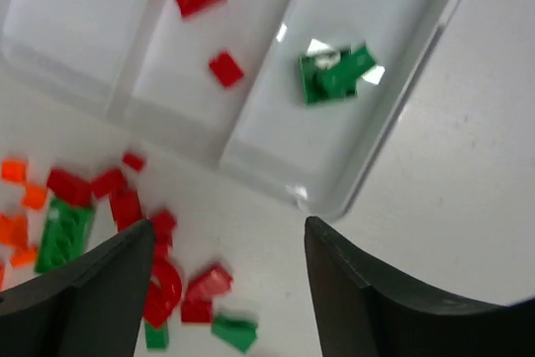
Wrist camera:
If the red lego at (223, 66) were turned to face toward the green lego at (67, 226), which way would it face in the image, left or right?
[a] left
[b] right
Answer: [a]
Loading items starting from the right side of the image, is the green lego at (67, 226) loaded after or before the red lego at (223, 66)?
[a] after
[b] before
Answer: [a]
